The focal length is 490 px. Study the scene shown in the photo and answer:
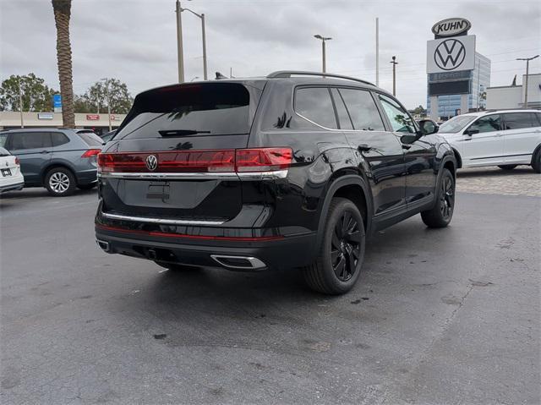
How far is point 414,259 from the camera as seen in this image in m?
5.22

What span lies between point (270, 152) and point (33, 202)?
30.4 feet

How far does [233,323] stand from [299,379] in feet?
3.08

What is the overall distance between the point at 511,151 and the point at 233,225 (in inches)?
460

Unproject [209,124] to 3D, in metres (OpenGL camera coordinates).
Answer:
(-0.45, 0.57, -3.56)

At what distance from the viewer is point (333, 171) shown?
149 inches

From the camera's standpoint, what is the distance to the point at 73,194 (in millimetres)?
12070

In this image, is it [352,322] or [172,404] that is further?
[352,322]

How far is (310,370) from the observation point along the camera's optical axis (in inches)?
115

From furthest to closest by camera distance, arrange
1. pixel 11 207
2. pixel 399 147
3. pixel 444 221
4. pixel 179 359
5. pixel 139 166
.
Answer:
pixel 11 207 → pixel 444 221 → pixel 399 147 → pixel 139 166 → pixel 179 359

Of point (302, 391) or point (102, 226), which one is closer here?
point (302, 391)

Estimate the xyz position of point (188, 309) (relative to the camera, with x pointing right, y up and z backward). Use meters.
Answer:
(-0.66, -0.87, -3.95)

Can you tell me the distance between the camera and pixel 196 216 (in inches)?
136

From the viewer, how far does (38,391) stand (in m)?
2.78

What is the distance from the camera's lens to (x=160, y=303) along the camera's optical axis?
4133 mm

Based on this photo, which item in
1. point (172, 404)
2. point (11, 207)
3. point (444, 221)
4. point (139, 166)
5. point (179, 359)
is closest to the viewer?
point (172, 404)

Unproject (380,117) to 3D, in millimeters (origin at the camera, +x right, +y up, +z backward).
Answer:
(1150, 890, -5090)

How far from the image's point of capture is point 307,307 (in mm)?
3910

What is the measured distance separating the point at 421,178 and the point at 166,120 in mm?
3208

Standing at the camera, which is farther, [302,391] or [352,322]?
[352,322]

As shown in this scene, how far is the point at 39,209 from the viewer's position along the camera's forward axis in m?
9.82

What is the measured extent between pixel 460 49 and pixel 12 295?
115ft

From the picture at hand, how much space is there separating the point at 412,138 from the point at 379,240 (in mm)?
1378
